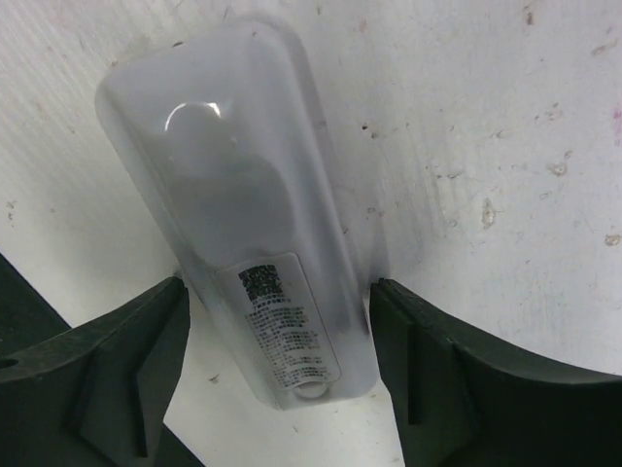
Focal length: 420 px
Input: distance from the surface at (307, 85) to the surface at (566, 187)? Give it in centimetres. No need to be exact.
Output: 8cm.
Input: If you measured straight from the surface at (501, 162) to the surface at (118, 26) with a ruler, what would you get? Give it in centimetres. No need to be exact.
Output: 11cm.
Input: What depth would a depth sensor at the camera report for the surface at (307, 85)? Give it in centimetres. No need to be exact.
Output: 11cm.
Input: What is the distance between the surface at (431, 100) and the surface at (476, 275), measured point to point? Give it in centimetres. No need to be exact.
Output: 7cm.
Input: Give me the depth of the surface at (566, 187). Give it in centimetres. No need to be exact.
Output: 13cm.
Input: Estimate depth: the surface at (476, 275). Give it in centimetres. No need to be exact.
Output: 15cm.
